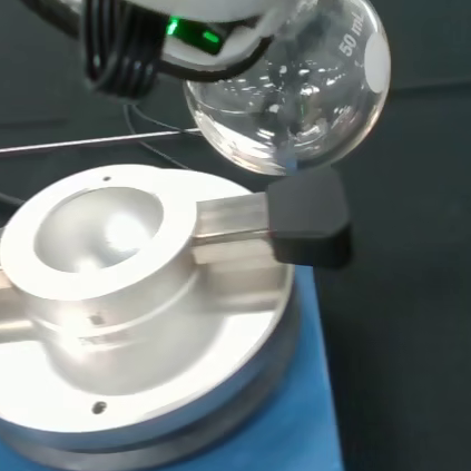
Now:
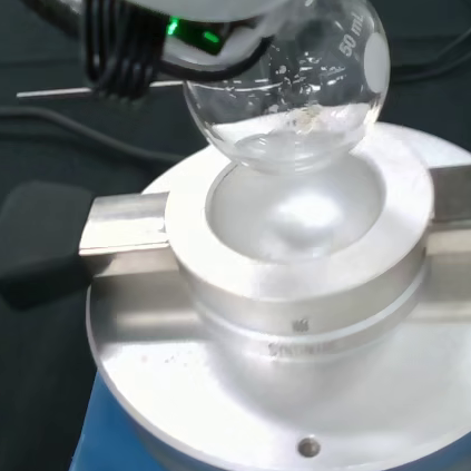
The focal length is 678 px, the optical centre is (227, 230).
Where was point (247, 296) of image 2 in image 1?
[53, 298]
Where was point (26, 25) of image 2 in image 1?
out of view
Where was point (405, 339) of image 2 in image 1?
[182, 326]
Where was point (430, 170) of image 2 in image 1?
[197, 203]
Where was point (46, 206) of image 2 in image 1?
out of view
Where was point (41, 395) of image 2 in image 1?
out of view
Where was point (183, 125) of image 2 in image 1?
hidden
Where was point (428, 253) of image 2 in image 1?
[197, 263]
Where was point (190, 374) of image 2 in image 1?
[20, 365]
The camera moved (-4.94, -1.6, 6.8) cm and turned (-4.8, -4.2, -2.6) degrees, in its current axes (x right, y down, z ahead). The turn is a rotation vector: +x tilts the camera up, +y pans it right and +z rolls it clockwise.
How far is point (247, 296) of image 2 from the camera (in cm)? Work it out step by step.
Same point in image 1: (53, 298)
Lens distortion: small
Without the rotation = (53, 298) rotated by (4.8, 4.2, 2.6) degrees = (104, 234)
Disparity in x = 104 − 247 = -143 px
Pixels from centre = 104 − 227 = -123 px
Depth = (focal length × move right − pixels from centre × move ahead) ÷ disparity = (678 × (-4.94) − (-123) × 6.8) ÷ (-143) = (-3349.32 − (-836.4)) ÷ (-143) = -2512.92 ÷ (-143) = 17.6 cm
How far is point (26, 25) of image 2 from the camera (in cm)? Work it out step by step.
Same point in image 1: out of view, so can't triangulate
Depth ≈ 54.8 cm
